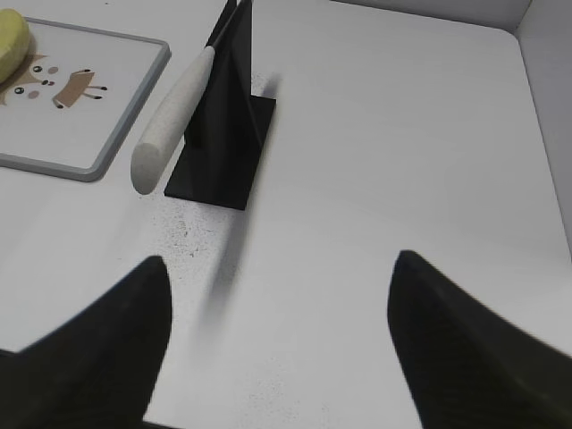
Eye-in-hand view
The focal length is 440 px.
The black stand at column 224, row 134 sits 402 millimeters from the camera.
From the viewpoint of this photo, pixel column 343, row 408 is 321 millimeters away.
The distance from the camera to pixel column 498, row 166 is 477 millimeters.
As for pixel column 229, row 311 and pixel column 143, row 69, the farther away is pixel column 143, row 69.
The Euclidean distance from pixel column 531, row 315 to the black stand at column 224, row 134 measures 309 millimeters.
